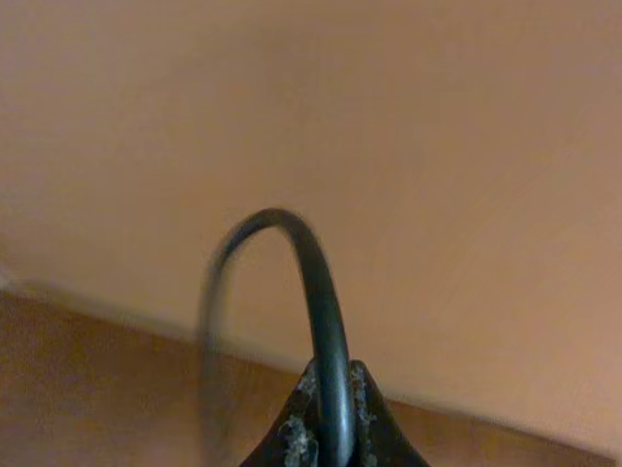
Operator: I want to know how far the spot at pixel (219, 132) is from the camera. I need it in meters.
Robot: 0.267
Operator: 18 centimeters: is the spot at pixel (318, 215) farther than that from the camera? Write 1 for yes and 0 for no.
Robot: 1
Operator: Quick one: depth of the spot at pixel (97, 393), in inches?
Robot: 19.8
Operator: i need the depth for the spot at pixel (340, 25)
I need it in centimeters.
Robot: 18.7
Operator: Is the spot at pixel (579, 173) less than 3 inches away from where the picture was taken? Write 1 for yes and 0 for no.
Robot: 0
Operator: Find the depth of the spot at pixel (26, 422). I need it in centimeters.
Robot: 49.0
